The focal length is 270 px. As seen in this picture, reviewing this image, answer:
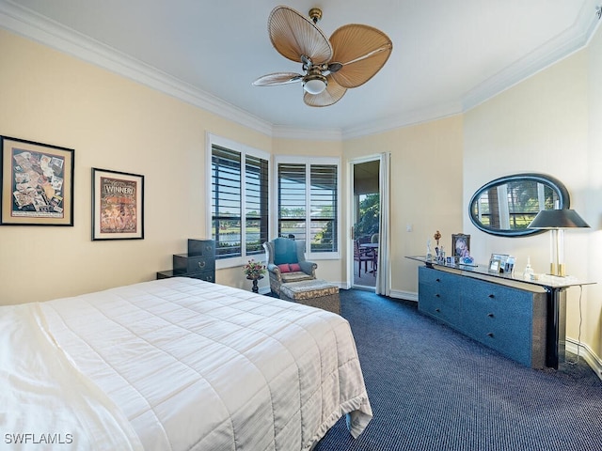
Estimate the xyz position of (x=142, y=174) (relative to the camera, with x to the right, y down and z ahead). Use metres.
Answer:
(-1.76, -0.57, 2.95)

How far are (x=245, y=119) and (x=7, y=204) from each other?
300 centimetres

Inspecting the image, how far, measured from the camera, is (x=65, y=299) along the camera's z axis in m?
1.88

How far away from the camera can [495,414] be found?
5.72 feet

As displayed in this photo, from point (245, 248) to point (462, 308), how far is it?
120 inches

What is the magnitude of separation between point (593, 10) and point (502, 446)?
332cm

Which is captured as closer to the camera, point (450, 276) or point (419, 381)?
point (419, 381)

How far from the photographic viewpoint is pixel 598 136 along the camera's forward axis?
88.0 inches

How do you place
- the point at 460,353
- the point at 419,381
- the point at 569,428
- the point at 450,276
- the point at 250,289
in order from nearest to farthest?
the point at 569,428 → the point at 419,381 → the point at 460,353 → the point at 450,276 → the point at 250,289

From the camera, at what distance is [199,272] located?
3.10 m

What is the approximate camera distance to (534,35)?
2.46 meters

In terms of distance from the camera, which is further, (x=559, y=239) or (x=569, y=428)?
(x=559, y=239)

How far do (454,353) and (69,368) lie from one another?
2912mm

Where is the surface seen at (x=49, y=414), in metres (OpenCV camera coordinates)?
(-0.67, 0.50, 0.70)

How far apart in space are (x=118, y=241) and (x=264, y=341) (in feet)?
7.76

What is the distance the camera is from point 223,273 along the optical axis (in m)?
3.91

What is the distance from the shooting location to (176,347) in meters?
1.11

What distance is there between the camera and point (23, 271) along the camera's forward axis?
2.15 meters

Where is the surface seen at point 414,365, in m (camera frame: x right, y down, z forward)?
(1.00, 1.24, 2.35)

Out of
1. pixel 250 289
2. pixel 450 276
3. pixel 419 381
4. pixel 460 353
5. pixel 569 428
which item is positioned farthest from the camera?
pixel 250 289

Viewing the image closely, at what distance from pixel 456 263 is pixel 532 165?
1332mm

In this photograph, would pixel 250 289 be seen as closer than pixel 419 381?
No

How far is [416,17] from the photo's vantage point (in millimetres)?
2238
